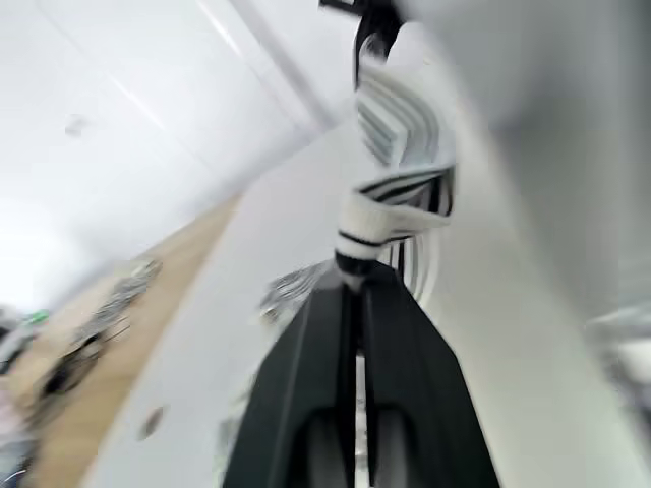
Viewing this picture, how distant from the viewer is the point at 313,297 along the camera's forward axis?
72 mm

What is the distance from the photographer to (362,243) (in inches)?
2.94

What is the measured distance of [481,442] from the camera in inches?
1.96

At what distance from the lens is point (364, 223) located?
0.074m
